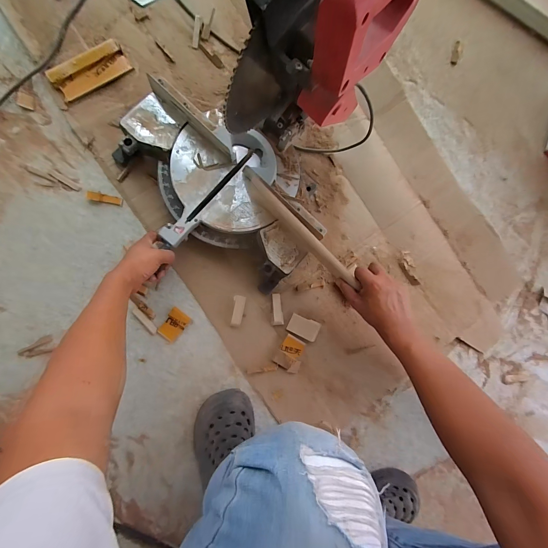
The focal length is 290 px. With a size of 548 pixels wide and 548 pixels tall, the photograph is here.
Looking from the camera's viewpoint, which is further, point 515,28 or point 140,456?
point 515,28

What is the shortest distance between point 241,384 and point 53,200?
552 millimetres

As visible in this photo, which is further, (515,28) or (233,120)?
(515,28)

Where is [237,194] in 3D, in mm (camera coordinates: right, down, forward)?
(-73, -160, 576)

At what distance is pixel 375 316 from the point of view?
1.618 ft

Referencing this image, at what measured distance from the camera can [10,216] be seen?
22.65 inches

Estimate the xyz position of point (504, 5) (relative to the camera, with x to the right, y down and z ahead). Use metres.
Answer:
(0.610, -0.711, 0.756)

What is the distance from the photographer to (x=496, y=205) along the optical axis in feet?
2.434

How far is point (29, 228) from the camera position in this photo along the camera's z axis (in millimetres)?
584

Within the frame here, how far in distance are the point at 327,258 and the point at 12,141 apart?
677mm

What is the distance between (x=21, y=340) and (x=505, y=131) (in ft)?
4.081

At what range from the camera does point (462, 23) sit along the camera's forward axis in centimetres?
74.9

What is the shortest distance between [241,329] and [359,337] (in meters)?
0.276

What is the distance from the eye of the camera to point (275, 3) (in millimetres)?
263

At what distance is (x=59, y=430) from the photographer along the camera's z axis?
277mm

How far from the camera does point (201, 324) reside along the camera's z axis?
63.5cm

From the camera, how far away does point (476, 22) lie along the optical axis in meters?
0.754

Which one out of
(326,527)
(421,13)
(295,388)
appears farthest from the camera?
(421,13)

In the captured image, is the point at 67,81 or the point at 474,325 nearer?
the point at 67,81

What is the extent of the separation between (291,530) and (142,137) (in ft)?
2.040

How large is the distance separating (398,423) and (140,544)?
605 millimetres

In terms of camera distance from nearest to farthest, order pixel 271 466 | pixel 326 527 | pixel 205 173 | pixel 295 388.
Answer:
pixel 326 527
pixel 271 466
pixel 205 173
pixel 295 388

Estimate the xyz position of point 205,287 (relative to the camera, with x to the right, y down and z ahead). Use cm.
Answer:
(-15.3, 3.1, 63.3)
